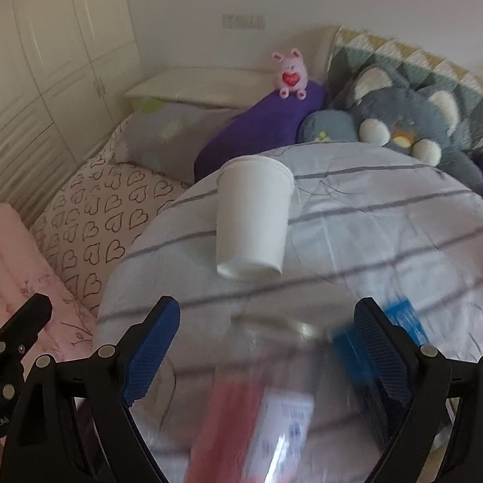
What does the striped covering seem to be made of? It seems to be made of fabric.
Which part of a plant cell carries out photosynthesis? The chloroplast
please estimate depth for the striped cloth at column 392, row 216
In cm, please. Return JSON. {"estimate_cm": 25.7}
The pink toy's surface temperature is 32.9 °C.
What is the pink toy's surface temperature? The pink toy's surface temperature is 32.9 °C.
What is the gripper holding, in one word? Nothing
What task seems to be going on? A gripper seems to be reaching toward items on a cloth-covered surface.
